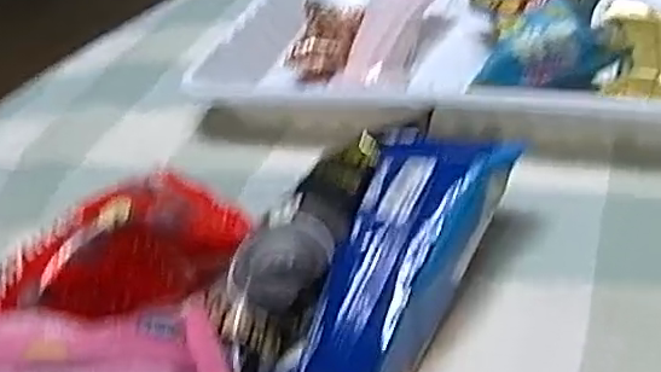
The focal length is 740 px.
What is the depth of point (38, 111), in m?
0.462
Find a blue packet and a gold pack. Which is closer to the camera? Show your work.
Blue packet: at (409, 256), depth ≈ 22.5 cm
Gold pack: at (650, 45), depth ≈ 29.7 cm
Compare the depths: 22.5 < 29.7
Closer: blue packet
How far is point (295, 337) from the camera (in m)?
0.241
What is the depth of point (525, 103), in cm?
27.8
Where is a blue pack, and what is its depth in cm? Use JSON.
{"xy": [541, 39], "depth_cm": 29.7}
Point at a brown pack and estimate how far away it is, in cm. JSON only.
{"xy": [324, 45], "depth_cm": 39.1}
